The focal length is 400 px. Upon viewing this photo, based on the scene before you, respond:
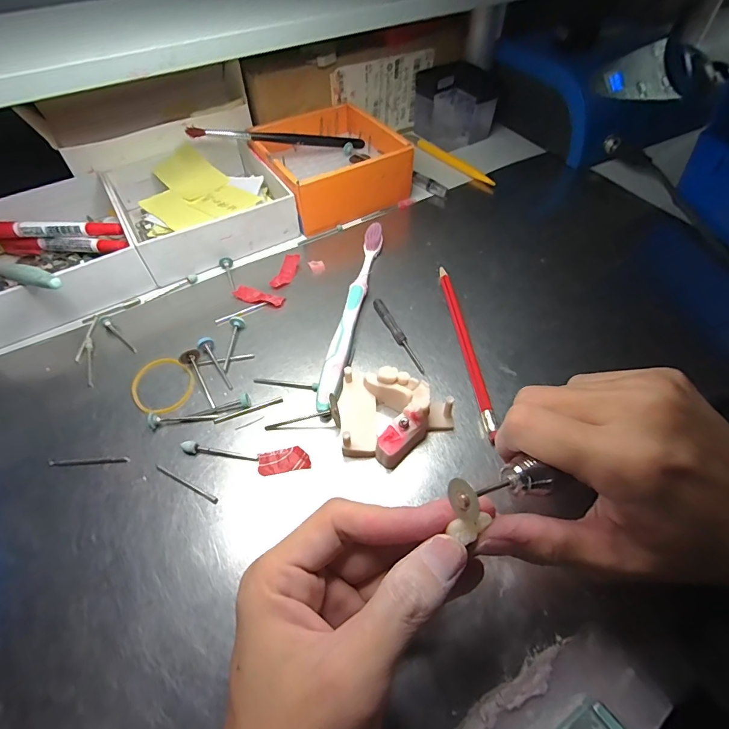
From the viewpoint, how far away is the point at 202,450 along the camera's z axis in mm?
235

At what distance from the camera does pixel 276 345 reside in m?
0.283

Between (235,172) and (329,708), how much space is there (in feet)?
1.432

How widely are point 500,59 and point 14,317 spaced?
539mm

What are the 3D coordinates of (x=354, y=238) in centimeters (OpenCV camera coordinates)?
(-0.9, -11.4, 35.9)

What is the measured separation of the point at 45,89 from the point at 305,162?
0.204 metres

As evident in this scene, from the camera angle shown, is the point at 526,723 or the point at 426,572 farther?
the point at 526,723

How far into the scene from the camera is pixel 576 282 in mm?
318

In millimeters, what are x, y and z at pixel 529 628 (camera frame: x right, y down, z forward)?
(77, 123, 184)

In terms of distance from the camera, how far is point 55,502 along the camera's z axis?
22.0 centimetres

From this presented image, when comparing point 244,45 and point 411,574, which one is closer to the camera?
point 411,574

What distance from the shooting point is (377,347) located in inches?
11.01

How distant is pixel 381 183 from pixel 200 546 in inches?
12.60

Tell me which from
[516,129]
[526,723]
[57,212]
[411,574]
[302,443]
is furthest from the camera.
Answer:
[516,129]

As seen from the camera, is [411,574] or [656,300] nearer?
[411,574]

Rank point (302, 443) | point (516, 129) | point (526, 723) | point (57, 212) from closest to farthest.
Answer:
point (526, 723) → point (302, 443) → point (57, 212) → point (516, 129)

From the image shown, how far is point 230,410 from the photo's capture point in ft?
0.825

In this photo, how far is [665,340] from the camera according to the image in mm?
283

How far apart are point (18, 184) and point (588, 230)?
0.651 meters

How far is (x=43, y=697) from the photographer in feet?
0.560

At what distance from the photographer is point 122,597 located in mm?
191

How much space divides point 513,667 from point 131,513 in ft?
0.673

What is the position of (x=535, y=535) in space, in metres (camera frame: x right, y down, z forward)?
(0.063, 0.063, 0.145)
